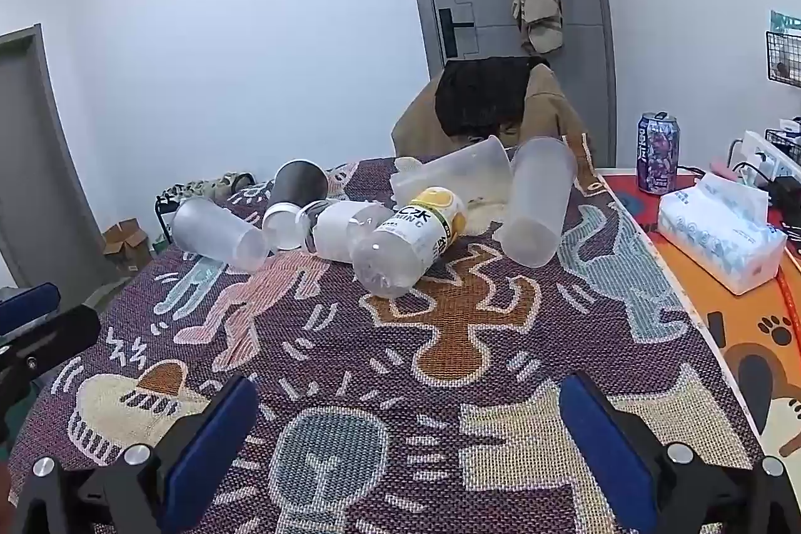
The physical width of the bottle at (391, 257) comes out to 2.3 inches.
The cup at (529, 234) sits 13.5 inches from the camera.
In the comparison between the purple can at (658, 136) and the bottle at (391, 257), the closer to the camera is the bottle.
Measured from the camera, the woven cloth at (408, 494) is 7.6 inches away.
